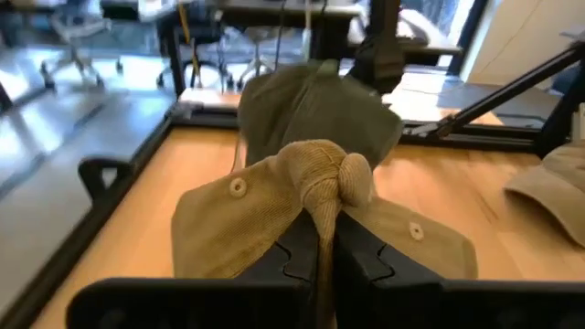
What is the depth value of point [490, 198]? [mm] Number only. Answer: 469
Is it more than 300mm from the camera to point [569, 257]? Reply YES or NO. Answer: YES
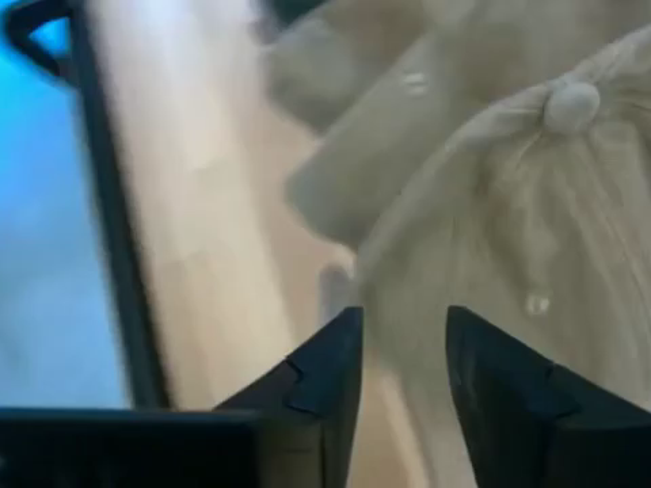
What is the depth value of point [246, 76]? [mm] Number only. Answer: 365
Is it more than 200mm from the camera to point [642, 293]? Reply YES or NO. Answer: NO
